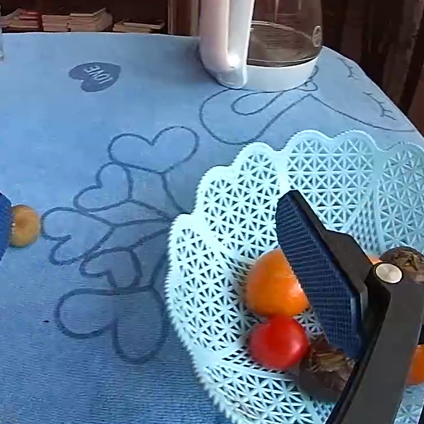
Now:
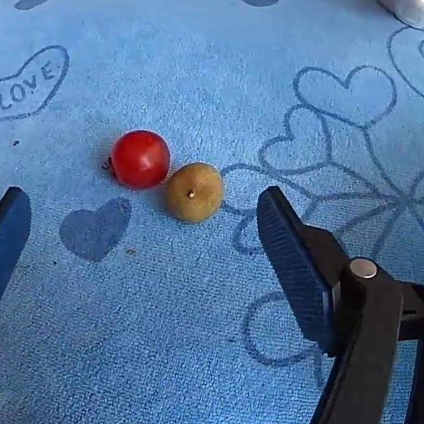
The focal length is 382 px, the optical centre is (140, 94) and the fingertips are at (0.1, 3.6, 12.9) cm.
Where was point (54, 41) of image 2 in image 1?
out of view
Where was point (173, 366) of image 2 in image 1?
[6, 339]
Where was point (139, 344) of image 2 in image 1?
out of view
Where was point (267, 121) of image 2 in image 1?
[83, 176]
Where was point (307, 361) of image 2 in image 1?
[105, 335]
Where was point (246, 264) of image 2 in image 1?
[58, 271]
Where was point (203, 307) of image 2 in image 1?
[27, 300]
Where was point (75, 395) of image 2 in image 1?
out of view
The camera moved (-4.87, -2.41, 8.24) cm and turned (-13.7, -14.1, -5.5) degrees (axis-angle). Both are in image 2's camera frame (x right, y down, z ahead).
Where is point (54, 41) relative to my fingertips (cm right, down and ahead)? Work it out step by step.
In image 1: out of view, so can't triangulate
Depth ≈ 29.7 cm
Right of the camera ≈ -6.9 cm
Down from the camera ≈ -4.2 cm
Offset = (right, down, depth) - fingertips = (-6.9, -4.2, 29.7) - (0.1, 3.6, 12.9) = (-7.0, -7.8, 16.8) cm
Between the fingers? no
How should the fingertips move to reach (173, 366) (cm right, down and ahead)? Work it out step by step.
In image 1: (6, 339)
Lens distortion: large, but it has little effect on this depth
With the camera's turn undone = (6, 339) rotated by (13.7, 14.1, 5.5) degrees = (99, 209)
Shift in y = 209 - 366 = -157 px
Pixels from centre = 209 - 94 = 115 px
Depth = (focal length × move down - pixels from centre × move ahead) / shift = (382 × (-2.41) - 115 × 8.24) / (-157) = (-920.62 - 947.6) / (-157) = -1868.22 / (-157) = 11.9 cm
Right of the camera ≈ 1.2 cm
Down from the camera ≈ 10.4 cm
Offset = (right, down, depth) - fingertips = (1.2, 10.4, 11.9) - (0.1, 3.6, 12.9) = (1.1, 6.8, -1.0) cm
Between the fingers? no
